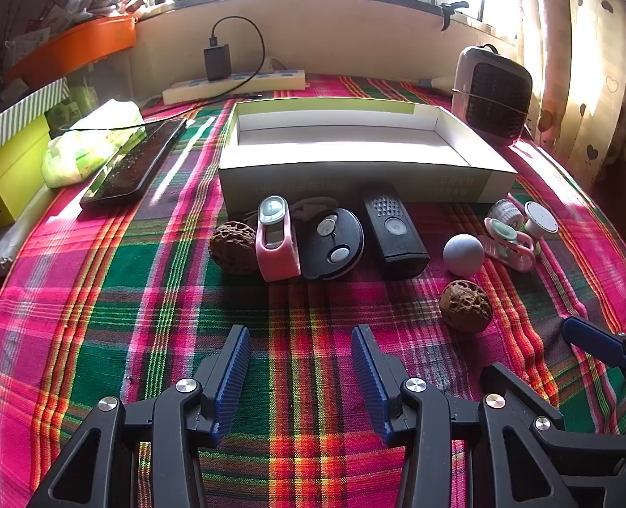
How far from the camera would you say the green packet @ (86, 147) is? A rough figure will do.
Answer: 213 millimeters.
For this image, determine the depth of the black round disc @ (332, 243). A rough figure will do.
Answer: 143 millimeters.
Give the depth of the black tablet @ (134, 165) relative to the camera. A rough figure will do.
Answer: 218 millimeters.
what's the real distance the charger @ (218, 63) to the green packet @ (86, 147)
A rough figure will do.
Answer: 281 millimeters.
Tell me the distance between the camera and the empty shallow cardboard box @ (362, 178). A rough figure will do.
Answer: 174 millimeters.
The walnut @ (233, 247) or the charger @ (218, 63), farther from camera?
Answer: The charger.
How far apart, point to point, are the empty shallow cardboard box @ (362, 178) and the black round disc @ (332, 243)? A rough figure will do.
Answer: 58 millimeters.
So how far is the walnut @ (233, 247) from the grey ball @ (463, 248)? A rough figure will do.
Answer: 127 millimeters.
